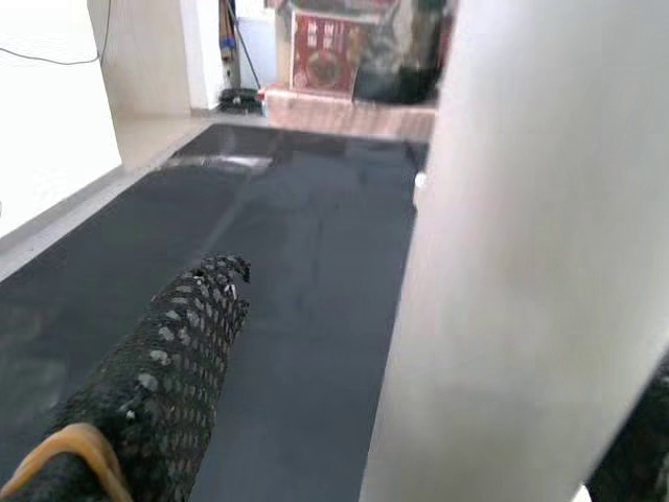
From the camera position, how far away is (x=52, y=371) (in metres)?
0.290

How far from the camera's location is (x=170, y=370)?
0.205 feet

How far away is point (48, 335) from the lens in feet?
1.043

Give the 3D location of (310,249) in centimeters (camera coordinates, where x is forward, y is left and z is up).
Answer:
(45.0, 3.0, -0.1)

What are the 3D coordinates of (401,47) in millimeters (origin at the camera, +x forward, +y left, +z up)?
(1030, -153, 492)

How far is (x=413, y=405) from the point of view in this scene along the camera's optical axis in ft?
0.234

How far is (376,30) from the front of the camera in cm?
101.0

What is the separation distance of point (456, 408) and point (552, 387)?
14mm

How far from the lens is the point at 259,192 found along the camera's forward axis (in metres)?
0.554

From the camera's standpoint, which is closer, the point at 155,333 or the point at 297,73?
the point at 155,333

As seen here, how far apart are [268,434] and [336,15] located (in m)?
1.005

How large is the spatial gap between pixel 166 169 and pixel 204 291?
57.8cm

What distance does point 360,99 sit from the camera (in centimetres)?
106.5

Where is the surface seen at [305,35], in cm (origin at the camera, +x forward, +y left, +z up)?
(103.5, 8.4, 52.7)

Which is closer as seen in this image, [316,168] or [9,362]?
[9,362]

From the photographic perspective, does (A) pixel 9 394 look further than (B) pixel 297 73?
No

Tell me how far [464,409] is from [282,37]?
3.827ft

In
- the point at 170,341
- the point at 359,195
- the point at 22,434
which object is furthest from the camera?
the point at 359,195

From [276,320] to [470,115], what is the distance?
31.1cm

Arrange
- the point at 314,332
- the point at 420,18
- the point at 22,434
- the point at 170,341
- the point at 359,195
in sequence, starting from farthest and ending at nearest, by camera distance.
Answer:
the point at 420,18 > the point at 359,195 > the point at 314,332 > the point at 22,434 > the point at 170,341

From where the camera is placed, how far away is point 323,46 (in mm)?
1039

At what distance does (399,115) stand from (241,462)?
37.98 inches

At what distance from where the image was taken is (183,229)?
461 mm
